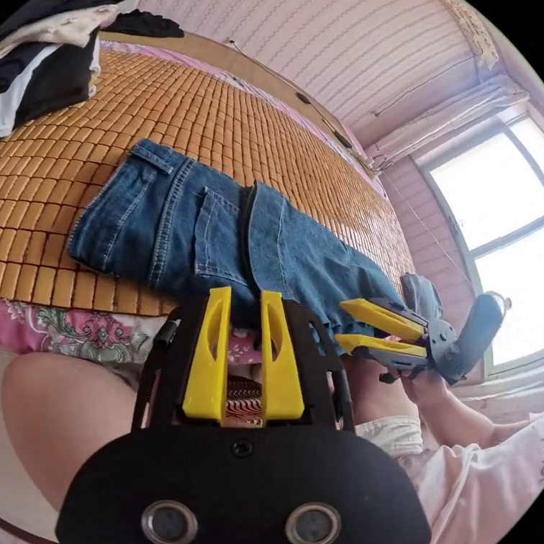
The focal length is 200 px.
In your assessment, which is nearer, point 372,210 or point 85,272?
point 85,272

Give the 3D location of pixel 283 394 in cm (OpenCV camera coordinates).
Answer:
(0.5, 4.3, 6.5)

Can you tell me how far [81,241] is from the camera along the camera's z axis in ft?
0.52

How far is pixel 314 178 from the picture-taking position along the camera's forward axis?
0.71 meters

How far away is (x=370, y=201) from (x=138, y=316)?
4.223 feet

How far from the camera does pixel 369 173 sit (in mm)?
1454

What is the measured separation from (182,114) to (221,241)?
1.337ft

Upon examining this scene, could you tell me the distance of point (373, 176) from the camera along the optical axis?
146.4 cm

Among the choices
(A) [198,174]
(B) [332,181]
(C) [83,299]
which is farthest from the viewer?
(B) [332,181]

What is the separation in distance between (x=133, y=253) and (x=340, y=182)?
36.36 inches

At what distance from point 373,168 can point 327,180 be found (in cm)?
105.9

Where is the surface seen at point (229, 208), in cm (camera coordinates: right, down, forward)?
(-7.2, -11.0, 33.6)

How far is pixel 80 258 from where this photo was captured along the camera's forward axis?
16.5cm

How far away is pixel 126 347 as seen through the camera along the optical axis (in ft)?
0.70

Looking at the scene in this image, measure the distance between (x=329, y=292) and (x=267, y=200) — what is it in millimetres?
236

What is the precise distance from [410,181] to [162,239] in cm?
274.2

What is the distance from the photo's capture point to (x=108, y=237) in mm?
177

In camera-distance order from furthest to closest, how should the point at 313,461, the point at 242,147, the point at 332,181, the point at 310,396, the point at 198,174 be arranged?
the point at 332,181
the point at 242,147
the point at 198,174
the point at 310,396
the point at 313,461

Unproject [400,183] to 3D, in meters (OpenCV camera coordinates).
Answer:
(1.569, -1.081, 2.101)

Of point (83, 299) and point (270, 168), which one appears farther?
point (270, 168)

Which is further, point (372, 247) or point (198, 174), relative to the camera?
point (372, 247)

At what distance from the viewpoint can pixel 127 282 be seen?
21.8 centimetres

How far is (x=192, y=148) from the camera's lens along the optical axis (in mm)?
379
